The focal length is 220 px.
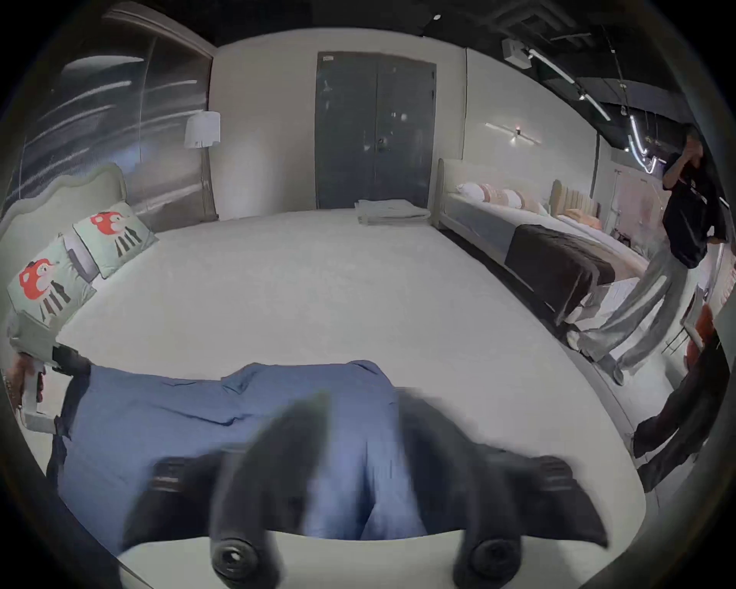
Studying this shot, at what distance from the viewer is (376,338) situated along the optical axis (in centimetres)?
33.1

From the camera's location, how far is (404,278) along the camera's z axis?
49.1 centimetres

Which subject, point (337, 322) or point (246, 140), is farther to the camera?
point (246, 140)

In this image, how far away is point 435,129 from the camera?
213.7 cm

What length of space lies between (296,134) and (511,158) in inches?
116.93

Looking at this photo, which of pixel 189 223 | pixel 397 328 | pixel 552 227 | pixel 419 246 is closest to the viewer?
pixel 397 328

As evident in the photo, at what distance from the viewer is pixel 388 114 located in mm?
2006

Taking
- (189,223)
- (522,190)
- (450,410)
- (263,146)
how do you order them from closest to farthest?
(450,410), (189,223), (263,146), (522,190)

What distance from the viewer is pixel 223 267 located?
51.4 centimetres

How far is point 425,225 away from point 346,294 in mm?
615

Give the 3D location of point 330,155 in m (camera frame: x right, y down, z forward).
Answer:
(-0.444, -1.657, 2.221)

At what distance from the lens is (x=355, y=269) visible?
518mm

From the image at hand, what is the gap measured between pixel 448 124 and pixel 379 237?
2.618 metres

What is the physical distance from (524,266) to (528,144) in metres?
2.685

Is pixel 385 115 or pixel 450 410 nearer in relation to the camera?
pixel 450 410

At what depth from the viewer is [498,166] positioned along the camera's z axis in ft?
7.914

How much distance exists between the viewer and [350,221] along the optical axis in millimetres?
887

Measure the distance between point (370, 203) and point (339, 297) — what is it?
0.792m

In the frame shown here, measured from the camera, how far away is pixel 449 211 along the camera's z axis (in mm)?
2378

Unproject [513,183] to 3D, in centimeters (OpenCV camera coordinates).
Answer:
(205.5, -157.8, 236.7)

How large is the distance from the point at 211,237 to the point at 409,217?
844mm

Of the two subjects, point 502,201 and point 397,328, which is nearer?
point 397,328

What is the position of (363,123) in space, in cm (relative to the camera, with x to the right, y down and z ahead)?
(-5.2, -203.1, 204.8)
